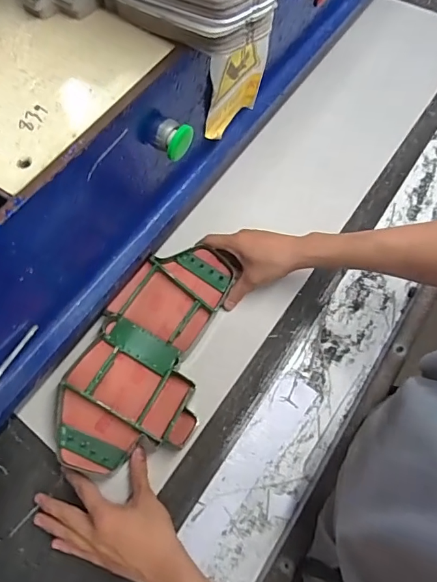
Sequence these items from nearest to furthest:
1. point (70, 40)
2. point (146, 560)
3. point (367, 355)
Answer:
point (70, 40) → point (146, 560) → point (367, 355)

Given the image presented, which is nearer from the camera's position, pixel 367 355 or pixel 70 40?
pixel 70 40

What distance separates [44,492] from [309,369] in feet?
1.233

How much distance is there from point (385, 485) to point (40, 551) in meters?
0.383

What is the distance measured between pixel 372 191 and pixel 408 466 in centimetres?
48.3

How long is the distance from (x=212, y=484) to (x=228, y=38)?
497 millimetres

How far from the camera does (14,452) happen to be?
533 mm

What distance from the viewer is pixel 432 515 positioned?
314mm

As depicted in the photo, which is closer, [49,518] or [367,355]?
[49,518]

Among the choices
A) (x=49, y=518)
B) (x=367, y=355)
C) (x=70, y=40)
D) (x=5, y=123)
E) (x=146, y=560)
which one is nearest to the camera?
(x=5, y=123)

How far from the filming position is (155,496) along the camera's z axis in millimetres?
510

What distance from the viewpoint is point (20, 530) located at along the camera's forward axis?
50.4 centimetres

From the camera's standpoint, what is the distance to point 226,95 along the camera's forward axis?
0.526 meters

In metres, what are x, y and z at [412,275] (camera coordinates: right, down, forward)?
(0.208, -0.022, 0.528)

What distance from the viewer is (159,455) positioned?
1.786ft

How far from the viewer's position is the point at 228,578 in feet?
1.755

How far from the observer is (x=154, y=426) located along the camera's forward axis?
0.525m

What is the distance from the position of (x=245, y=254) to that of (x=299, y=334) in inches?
5.40

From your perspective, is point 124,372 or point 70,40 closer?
point 70,40

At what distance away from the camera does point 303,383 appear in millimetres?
626

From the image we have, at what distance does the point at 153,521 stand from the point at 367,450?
23.1 cm

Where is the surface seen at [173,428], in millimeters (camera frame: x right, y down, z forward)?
(-60, 161, 531)

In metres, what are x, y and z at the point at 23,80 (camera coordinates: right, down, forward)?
(-0.187, -0.200, 0.372)
